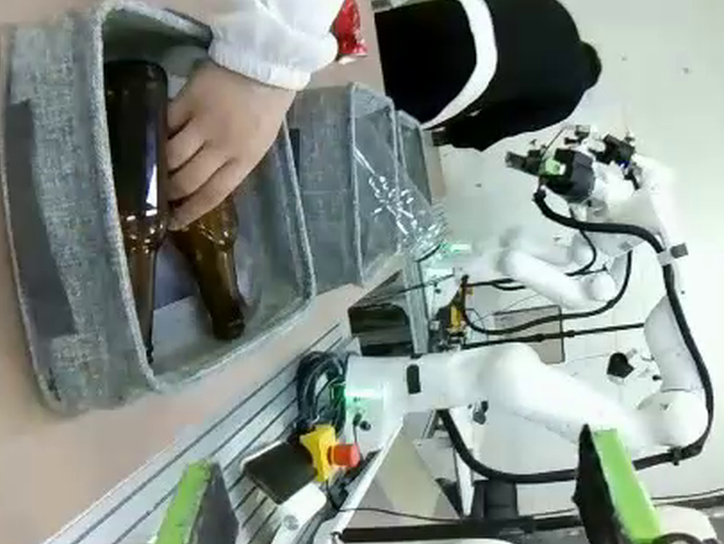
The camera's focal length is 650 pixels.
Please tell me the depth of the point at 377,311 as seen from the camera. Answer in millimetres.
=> around 2532 mm
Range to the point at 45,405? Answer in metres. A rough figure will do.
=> around 0.34 m
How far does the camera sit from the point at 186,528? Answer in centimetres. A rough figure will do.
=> around 11 cm
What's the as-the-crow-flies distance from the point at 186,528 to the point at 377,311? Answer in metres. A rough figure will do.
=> around 2.43 m
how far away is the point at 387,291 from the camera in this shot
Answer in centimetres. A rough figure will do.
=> around 226 cm
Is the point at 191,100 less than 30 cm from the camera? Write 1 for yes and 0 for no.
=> 0
